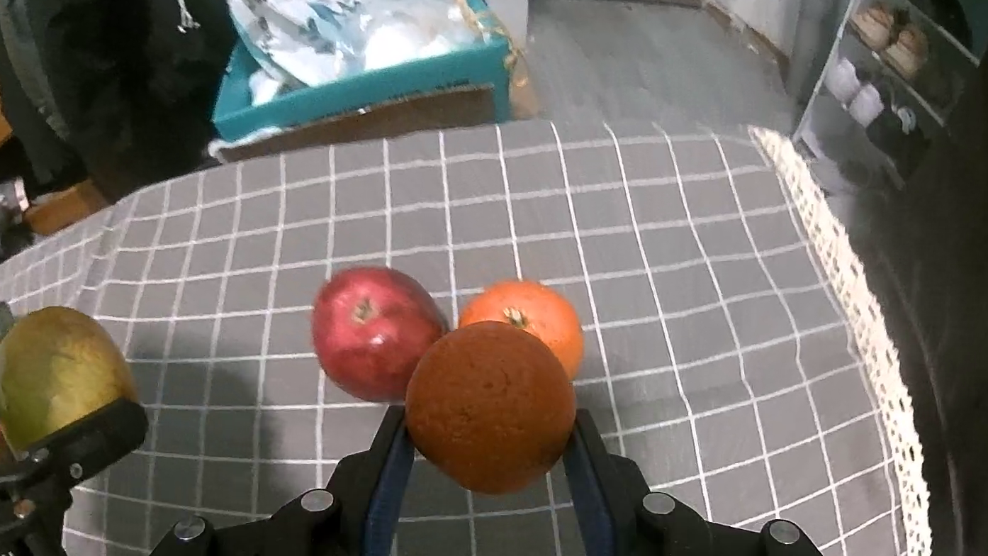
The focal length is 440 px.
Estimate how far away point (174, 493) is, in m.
0.20
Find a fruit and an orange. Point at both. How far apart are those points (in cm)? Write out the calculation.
Fruit: at (491, 401), depth ≈ 9.5 cm
Orange: at (531, 305), depth ≈ 20.2 cm
Offset in the image plane ≈ 3.0 cm
Depth offset = 20.2 − 9.5 = 10.7 cm
Straight-line distance = √(offset in the image plane² + depth offset²) = √(3.0² + 10.7²) = 11.1 cm
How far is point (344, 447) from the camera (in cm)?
22.3
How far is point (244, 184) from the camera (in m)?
0.29
